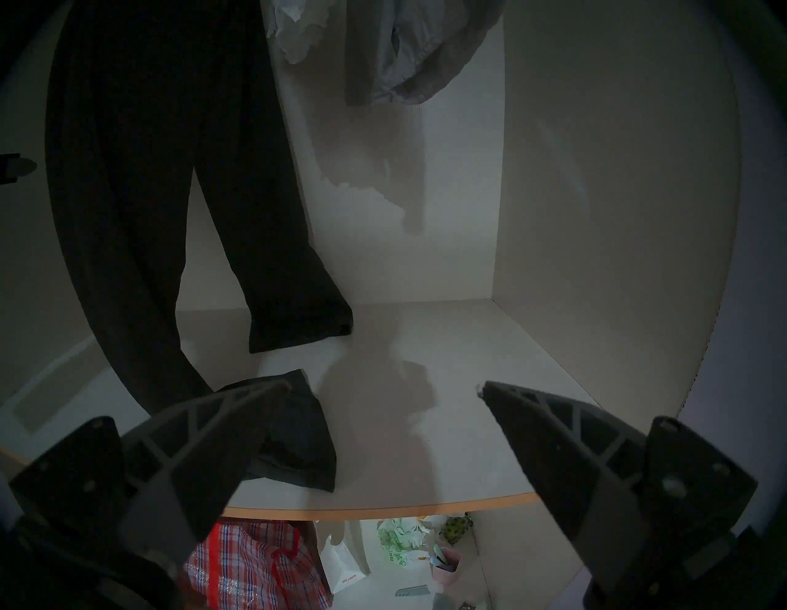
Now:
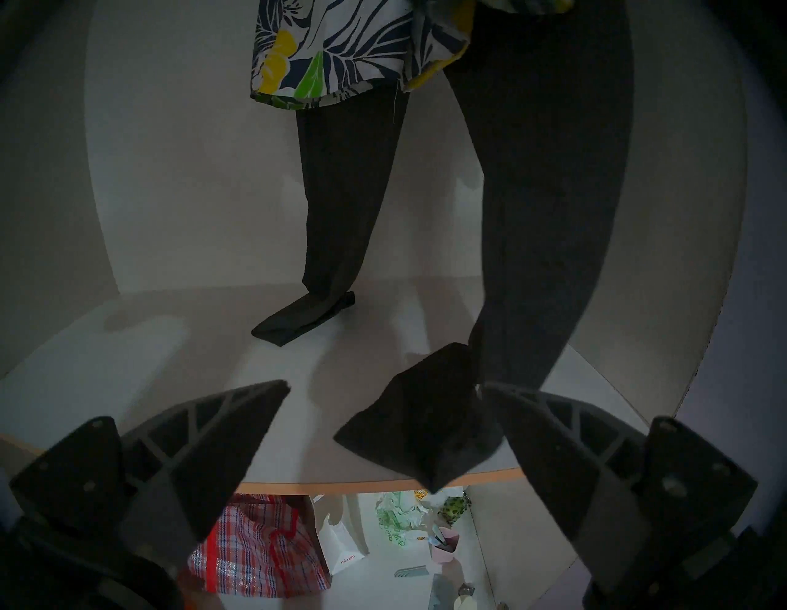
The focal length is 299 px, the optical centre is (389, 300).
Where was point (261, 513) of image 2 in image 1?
[263, 532]
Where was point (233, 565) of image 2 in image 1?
[235, 582]
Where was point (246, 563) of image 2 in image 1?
[248, 580]
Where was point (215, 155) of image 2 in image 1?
hidden
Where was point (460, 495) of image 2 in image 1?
[461, 515]
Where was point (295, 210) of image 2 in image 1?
hidden
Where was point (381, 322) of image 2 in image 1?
[383, 347]
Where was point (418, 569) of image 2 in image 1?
[419, 589]
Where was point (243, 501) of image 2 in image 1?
[245, 521]
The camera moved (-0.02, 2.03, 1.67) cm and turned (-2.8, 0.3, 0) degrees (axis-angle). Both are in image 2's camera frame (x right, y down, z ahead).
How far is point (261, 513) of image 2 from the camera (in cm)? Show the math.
Match in image 1: (263, 532)
Lens distortion: too large to triangulate
Depth by eye ≈ 70.2 cm
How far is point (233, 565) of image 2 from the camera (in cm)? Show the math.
Match in image 1: (235, 582)
Lens distortion: too large to triangulate
Depth by eye ≈ 66.3 cm
